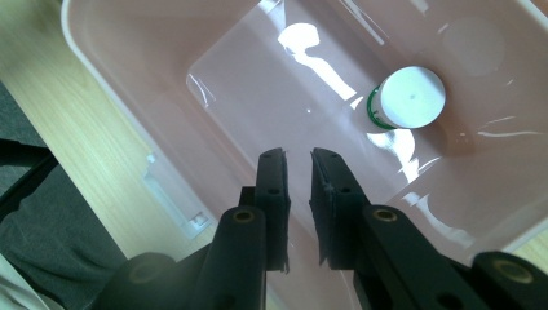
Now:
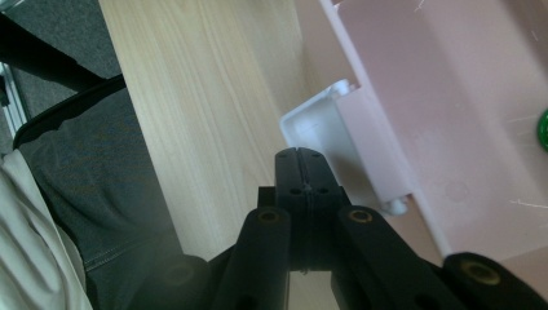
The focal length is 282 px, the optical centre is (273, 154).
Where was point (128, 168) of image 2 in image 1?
[89, 225]
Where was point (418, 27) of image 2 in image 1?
[266, 57]
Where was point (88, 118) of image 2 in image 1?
[42, 192]
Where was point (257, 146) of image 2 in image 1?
hidden
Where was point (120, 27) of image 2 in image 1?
[40, 115]
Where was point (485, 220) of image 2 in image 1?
hidden
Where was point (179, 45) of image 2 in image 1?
[91, 118]
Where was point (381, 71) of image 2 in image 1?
[249, 97]
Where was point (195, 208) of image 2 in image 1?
[143, 243]
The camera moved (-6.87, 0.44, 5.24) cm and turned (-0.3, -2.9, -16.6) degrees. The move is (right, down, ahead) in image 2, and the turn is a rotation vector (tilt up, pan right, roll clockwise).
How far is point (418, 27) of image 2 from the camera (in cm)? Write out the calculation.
Same point in image 1: (266, 57)
Lens distortion: small
With the camera's turn undone = (266, 57) rotated by (0.3, 2.9, 16.6) degrees = (308, 59)
Shift in x = 308 − 418 = -110 px
Pixels from centre = 308 − 273 = 35 px
Depth = (focal length × move right − pixels from centre × move ahead) / shift = (282 × (-6.87) − 35 × 5.24) / (-110) = (-1937.34 − 183.4) / (-110) = -2120.74 / (-110) = 19.3 cm
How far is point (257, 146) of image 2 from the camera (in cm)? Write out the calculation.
Same point in image 1: hidden, so can't triangulate
Depth by eye ≈ 21.4 cm
